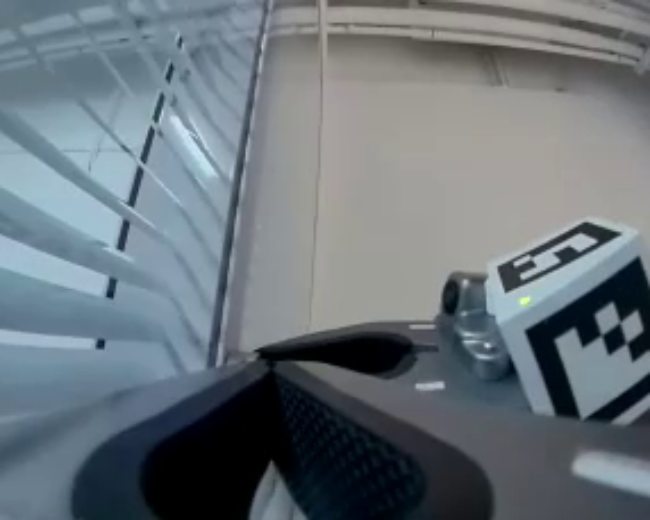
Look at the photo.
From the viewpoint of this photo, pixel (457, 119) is 181 cm away.
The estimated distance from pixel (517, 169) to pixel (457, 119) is 43 cm.
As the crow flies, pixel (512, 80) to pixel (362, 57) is 100 cm.
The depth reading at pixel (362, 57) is 188 cm.
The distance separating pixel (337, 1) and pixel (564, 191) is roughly 162 cm.
